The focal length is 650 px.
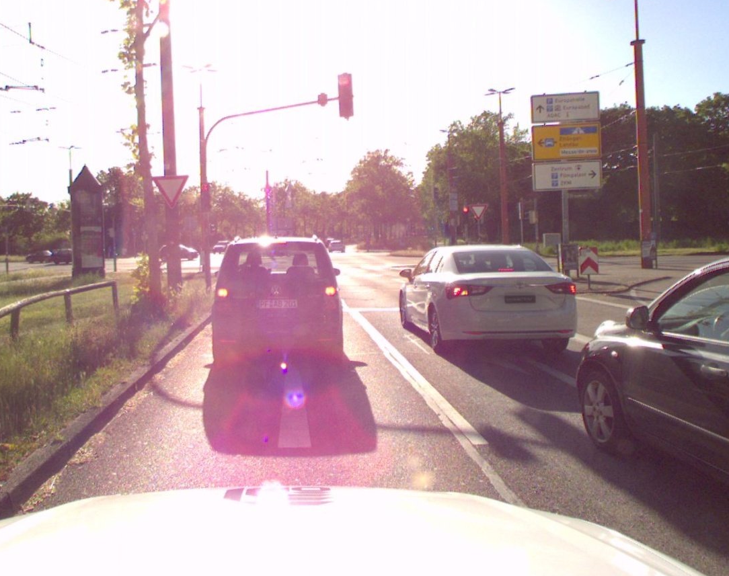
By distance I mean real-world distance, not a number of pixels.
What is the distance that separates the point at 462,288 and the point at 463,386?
1.92 meters

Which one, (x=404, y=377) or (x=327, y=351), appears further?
(x=327, y=351)

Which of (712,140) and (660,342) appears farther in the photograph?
(712,140)

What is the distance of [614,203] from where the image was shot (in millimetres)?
69260

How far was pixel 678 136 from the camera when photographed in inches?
2529

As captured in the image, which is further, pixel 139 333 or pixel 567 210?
pixel 567 210

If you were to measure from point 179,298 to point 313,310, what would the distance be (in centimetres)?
635

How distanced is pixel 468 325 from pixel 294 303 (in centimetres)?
222

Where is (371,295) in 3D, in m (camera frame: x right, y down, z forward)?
(0.04, 0.20, 19.01)

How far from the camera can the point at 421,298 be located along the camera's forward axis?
10.1m

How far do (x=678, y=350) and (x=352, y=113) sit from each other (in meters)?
13.7

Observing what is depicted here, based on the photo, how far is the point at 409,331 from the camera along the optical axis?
11.5m

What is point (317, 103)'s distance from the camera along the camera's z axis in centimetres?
1687

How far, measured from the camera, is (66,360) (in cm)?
672

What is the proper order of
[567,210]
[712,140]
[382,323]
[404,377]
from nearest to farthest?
[404,377]
[382,323]
[712,140]
[567,210]

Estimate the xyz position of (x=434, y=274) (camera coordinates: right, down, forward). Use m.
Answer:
(0.90, -0.20, 9.52)

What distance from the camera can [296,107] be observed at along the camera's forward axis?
17.3 meters

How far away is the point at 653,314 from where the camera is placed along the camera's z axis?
4.62 m

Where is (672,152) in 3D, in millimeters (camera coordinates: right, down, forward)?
(27670, -12449, 64462)

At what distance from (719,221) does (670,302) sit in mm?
71209

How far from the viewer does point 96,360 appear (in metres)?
7.27

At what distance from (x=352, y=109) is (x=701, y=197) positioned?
61.8 metres

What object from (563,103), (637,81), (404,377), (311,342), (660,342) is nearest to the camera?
(660,342)
